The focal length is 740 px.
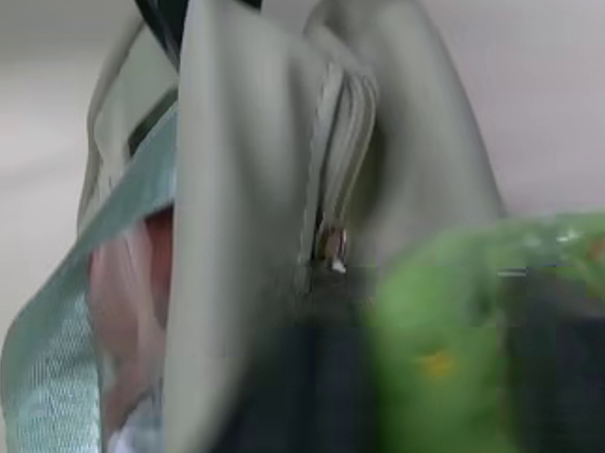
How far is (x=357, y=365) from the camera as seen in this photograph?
0.075m

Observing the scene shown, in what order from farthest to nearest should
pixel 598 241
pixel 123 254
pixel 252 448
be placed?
pixel 123 254 > pixel 598 241 > pixel 252 448

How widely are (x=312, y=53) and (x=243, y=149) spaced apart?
2.6cm

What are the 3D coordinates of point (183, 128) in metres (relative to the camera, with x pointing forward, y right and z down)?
(0.117, -0.018, -0.015)

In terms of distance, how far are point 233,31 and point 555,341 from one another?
0.247ft

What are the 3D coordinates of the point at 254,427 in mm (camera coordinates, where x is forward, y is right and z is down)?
(70, -4, 19)

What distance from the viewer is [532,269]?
9.0 centimetres

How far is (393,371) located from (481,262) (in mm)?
19

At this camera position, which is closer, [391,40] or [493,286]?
[493,286]

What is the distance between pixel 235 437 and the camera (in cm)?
6.9

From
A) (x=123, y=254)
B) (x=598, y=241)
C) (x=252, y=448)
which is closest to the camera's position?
(x=252, y=448)

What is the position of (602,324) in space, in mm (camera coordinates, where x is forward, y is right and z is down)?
(77, 32, 10)

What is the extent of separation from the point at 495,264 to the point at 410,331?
0.60 inches

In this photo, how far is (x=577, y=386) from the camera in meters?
0.069

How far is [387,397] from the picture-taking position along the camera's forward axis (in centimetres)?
8.3

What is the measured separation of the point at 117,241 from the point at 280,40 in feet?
0.166

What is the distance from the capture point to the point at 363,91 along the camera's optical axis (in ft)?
0.418

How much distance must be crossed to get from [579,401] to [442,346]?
1.9 cm

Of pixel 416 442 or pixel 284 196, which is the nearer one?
pixel 416 442

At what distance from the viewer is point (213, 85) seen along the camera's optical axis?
116mm

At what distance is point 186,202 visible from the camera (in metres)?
0.109

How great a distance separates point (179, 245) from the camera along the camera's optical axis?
0.351ft

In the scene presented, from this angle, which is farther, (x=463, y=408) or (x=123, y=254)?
(x=123, y=254)
